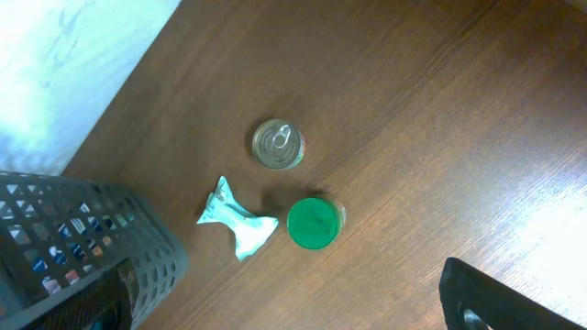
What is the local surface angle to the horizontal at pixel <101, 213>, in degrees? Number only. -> 83
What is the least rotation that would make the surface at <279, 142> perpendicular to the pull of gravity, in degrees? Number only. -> 3
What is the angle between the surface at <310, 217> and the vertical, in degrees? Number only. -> 89
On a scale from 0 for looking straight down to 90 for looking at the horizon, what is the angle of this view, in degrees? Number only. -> 17
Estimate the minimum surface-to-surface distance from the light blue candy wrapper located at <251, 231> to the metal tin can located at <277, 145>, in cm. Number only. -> 6
